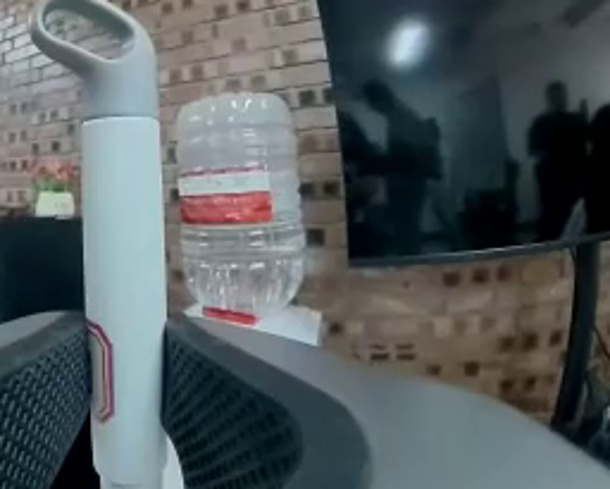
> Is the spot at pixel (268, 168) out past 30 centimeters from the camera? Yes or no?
Yes.
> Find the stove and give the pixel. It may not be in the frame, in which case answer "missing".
missing
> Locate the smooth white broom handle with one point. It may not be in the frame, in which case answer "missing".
(108, 158)
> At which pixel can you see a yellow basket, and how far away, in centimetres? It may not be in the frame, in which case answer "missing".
missing
